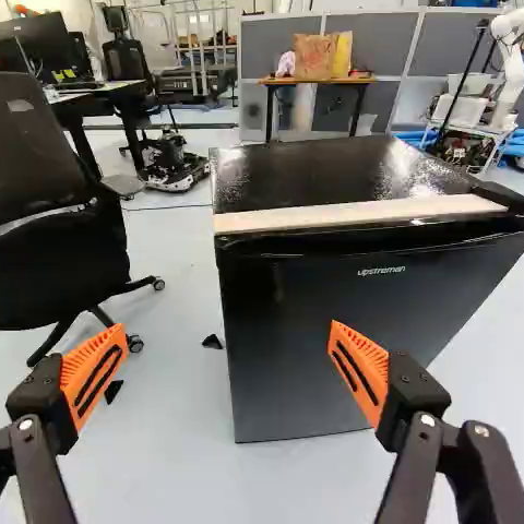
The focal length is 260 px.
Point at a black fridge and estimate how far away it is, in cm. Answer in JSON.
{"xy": [361, 231], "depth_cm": 33.4}
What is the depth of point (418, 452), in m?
0.093
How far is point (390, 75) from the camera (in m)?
2.500
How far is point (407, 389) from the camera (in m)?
0.118
